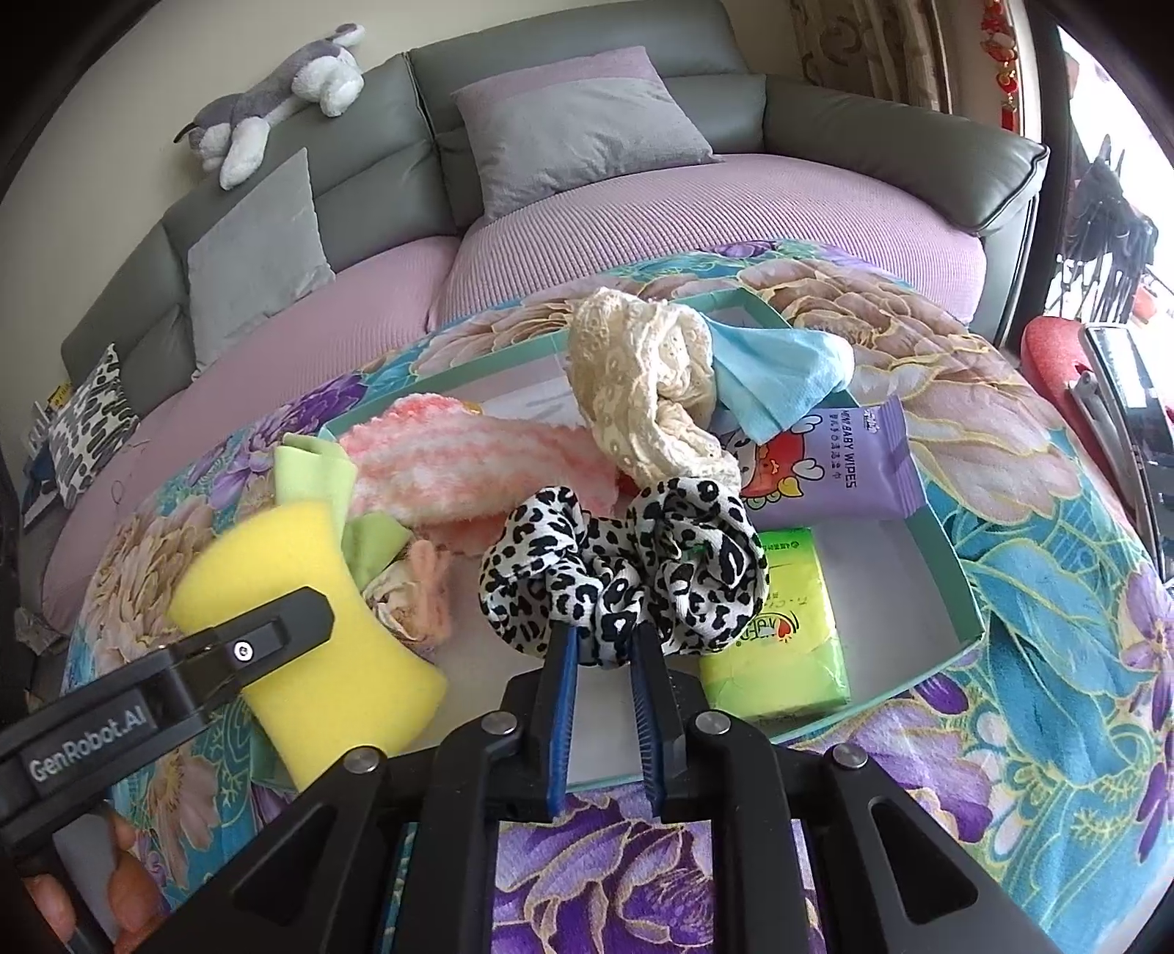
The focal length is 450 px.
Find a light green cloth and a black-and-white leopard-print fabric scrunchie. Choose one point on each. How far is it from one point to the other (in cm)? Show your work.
Light green cloth: at (312, 468), depth: about 16.5 cm
Black-and-white leopard-print fabric scrunchie: at (682, 564), depth: about 12.7 cm
Offset in the image plane: about 15.0 cm
Depth offset = 16.5 - 12.7 = 3.8 cm
Total distance = sqrt(offset in the image plane^2 + depth offset^2) = sqrt(15.0^2 + 3.8^2) = 15.5 cm
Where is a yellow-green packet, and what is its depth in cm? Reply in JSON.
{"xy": [784, 667], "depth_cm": 12.5}
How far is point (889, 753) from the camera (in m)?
0.12
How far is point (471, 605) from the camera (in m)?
0.19
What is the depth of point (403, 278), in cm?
57.1
